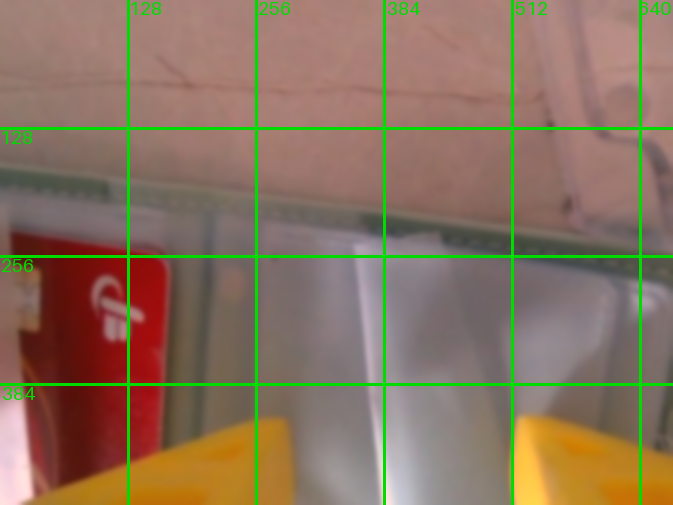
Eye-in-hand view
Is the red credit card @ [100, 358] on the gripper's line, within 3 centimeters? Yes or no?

No

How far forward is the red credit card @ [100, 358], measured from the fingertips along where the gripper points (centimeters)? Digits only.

1.2

